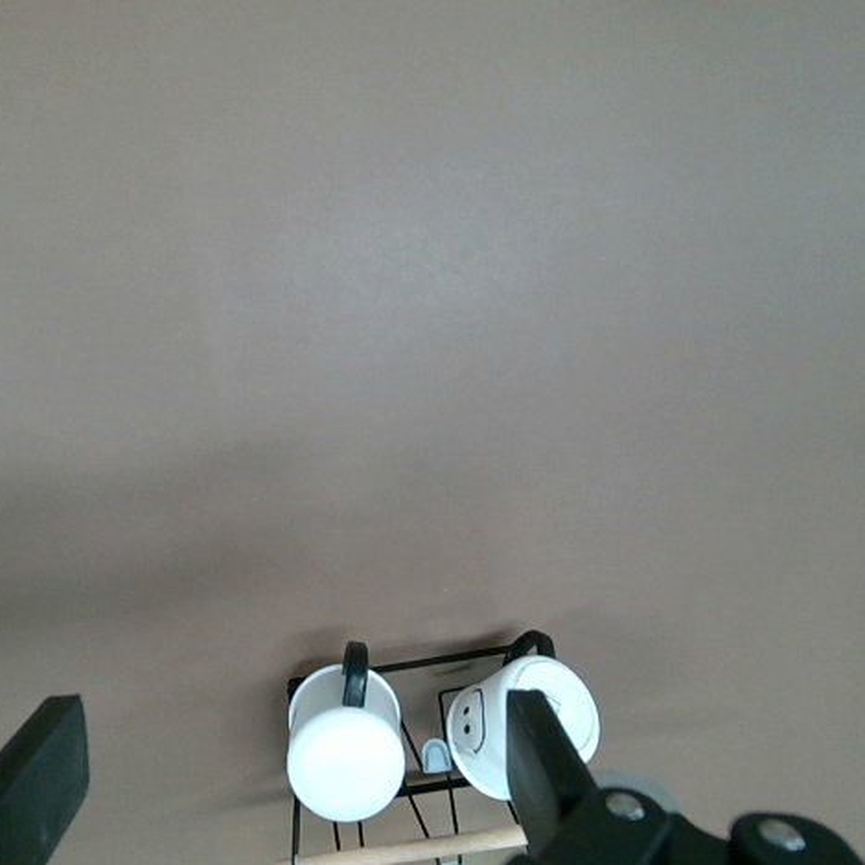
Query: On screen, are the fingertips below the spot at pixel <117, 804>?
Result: No.
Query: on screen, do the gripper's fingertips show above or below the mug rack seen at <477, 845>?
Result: In the shot, the gripper's fingertips are above the mug rack seen at <477, 845>.
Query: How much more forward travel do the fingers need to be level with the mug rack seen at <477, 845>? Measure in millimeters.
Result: Roughly 323 millimeters.
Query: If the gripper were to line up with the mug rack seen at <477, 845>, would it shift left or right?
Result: My answer: right.
